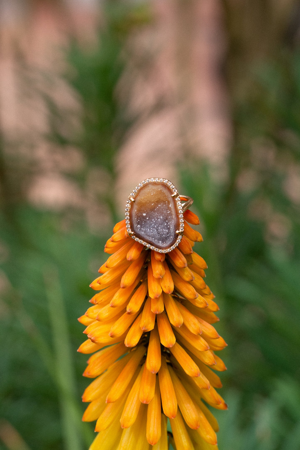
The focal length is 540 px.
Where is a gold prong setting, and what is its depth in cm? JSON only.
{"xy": [178, 207], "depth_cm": 17.1}
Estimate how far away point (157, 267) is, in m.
0.163
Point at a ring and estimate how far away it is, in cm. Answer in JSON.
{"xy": [157, 214], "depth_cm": 17.2}
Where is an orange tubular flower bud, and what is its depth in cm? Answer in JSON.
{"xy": [154, 417], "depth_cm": 16.1}
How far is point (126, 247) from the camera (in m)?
0.169
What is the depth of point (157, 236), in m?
0.163
